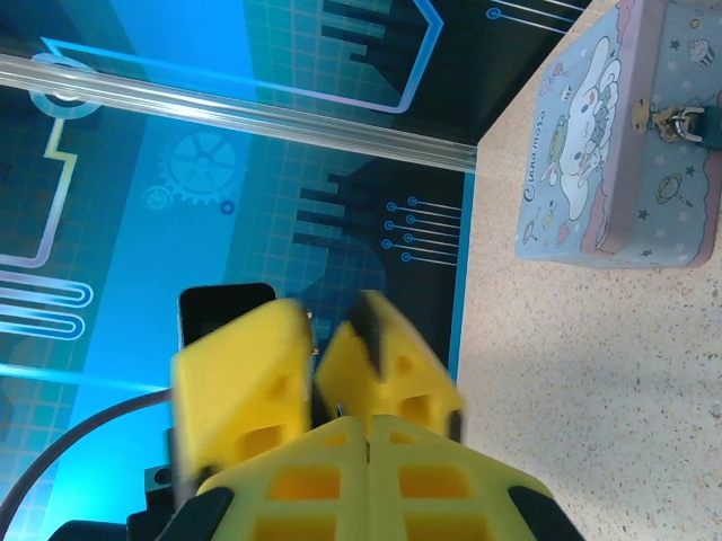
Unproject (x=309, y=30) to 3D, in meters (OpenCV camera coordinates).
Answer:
(-0.075, -0.344, 0.618)

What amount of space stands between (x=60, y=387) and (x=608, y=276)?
2.644ft

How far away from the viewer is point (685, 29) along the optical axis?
27.6cm

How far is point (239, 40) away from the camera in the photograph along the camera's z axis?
2.153 ft

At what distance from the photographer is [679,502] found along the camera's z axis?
0.274 meters

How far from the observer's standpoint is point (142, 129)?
0.806 m

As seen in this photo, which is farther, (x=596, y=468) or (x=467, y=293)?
(x=467, y=293)

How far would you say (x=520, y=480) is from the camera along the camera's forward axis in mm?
64

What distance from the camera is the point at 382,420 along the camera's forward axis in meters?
0.086

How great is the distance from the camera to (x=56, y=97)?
0.800 meters

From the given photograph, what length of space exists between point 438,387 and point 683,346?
263 mm

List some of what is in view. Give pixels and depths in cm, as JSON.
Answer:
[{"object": "grey-blue patterned box", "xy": [609, 147], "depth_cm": 28.0}, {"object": "tiny padlock", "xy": [677, 118], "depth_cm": 26.9}]

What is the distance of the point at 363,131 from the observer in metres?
0.825

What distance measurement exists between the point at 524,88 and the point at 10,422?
3.093ft

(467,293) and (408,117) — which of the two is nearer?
(467,293)

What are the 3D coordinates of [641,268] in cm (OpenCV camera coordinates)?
(21.6, -0.5, 34.0)

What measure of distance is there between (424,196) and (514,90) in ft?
0.808

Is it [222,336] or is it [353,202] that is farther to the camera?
[353,202]
